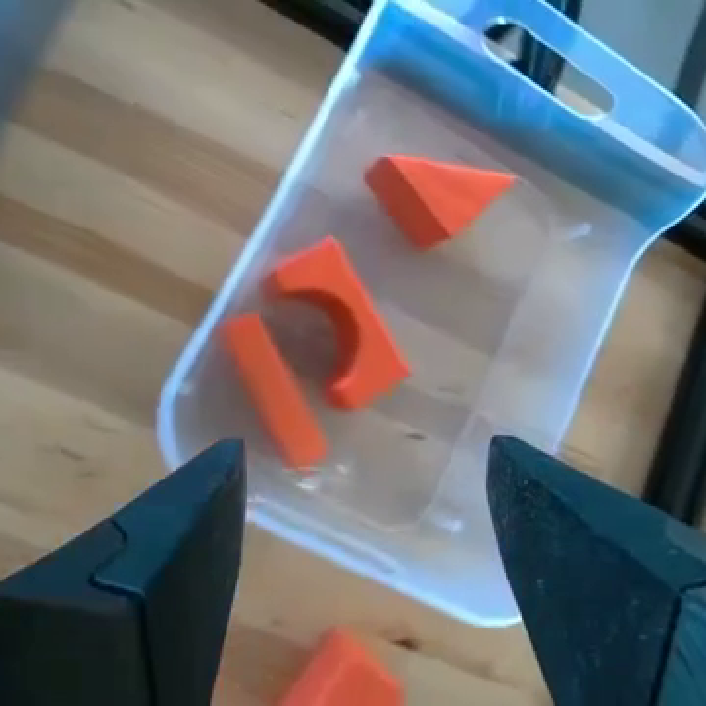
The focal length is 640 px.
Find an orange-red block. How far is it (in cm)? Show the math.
Location: (434, 195)
Edges: (428, 247), (442, 164)
Apparent size = sqrt((442 - 428)^2 + (247 - 164)^2) = 84 px
Actual size ≈ 3.4 cm
Distance = focal length * actual size / apparent size = 640 * 3.4 / 84 = 25.9 cm
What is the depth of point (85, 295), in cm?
24.6
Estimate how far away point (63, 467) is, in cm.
24.1
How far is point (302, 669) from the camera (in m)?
0.26
